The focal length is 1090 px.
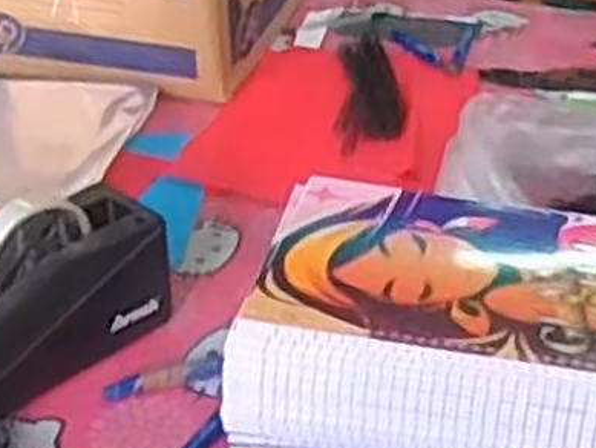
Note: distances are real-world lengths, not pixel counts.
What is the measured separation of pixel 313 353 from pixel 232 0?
2.168 ft

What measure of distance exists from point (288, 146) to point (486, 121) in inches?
10.50

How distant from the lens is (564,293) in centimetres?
55.1

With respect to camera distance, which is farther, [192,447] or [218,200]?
[218,200]

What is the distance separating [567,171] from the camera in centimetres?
85.3

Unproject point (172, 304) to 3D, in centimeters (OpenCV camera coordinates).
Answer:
(-9.5, 6.0, 82.7)

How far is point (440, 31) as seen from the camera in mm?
1274

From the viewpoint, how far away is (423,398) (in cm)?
52.7

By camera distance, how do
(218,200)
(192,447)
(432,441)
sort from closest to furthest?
1. (432,441)
2. (192,447)
3. (218,200)

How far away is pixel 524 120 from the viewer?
0.82 metres

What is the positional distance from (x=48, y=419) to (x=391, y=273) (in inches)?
11.23

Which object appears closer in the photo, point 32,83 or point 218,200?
point 218,200

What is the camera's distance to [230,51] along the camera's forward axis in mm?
1128

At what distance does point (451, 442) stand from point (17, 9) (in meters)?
0.78

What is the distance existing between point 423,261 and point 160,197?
1.381 ft

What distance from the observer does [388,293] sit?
1.803ft

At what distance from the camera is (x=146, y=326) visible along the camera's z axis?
78.9 cm

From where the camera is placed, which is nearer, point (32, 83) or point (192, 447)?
point (192, 447)

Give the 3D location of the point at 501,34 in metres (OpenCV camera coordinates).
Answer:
(0.239, -0.223, 1.275)

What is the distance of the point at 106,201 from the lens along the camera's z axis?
2.584ft

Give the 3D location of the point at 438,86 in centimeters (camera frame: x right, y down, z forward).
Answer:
(14.8, -14.4, 114.2)

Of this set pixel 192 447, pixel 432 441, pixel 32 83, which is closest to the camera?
pixel 432 441

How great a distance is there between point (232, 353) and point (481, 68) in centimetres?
73.7
